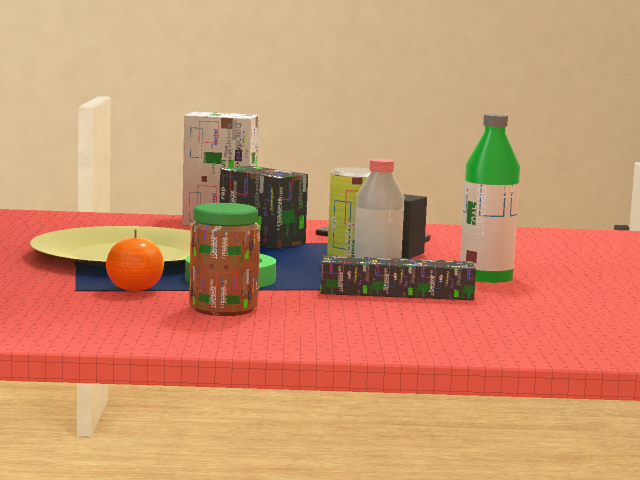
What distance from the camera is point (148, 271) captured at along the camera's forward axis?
150.7 cm

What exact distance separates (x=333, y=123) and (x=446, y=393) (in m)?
3.487

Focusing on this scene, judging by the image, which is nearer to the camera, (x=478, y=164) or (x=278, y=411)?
(x=478, y=164)

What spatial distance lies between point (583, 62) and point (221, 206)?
4.061 metres

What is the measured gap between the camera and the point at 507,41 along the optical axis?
506.8 cm

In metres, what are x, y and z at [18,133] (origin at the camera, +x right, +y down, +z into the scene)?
(-0.931, -0.329, 4.118)

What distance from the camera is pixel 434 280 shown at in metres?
1.546

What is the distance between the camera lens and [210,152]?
1.949 m

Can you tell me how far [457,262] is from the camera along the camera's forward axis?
157.5 cm

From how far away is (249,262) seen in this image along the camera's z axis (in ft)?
4.698

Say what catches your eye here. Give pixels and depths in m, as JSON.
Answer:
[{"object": "bottle", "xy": [379, 213], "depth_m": 1.637}]

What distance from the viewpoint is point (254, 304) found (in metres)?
1.451

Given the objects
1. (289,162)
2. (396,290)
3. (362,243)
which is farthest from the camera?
(289,162)

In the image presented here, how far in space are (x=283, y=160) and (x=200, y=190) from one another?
2.685m

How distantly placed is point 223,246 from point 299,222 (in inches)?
17.02

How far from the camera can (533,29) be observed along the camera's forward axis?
5125mm

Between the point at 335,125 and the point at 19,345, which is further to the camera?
the point at 335,125

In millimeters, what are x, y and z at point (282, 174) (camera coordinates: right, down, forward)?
(-51, -90, 1825)
